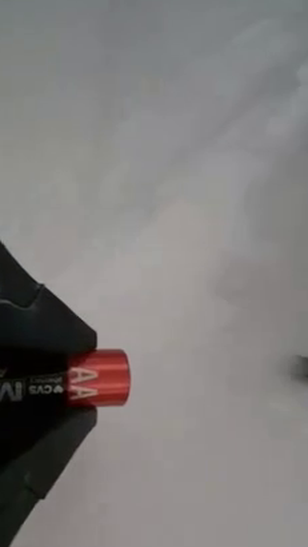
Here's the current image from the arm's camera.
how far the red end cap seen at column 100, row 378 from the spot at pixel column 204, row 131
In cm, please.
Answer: 25.9 cm
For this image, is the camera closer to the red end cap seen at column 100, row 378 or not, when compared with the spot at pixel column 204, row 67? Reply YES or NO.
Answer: YES
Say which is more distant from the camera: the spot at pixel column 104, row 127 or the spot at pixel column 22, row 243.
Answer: the spot at pixel column 104, row 127
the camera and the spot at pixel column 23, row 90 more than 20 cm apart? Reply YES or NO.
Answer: YES
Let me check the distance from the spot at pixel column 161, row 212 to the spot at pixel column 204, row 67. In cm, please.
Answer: 13.3 cm
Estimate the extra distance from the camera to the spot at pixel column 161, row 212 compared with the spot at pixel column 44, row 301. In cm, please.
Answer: 20.7 cm
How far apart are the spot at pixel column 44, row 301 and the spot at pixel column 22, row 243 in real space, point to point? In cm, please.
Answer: 18.9 cm
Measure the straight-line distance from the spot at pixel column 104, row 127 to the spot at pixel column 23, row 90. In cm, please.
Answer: 5.8 cm
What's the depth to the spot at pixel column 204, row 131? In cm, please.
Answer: 31.6 cm
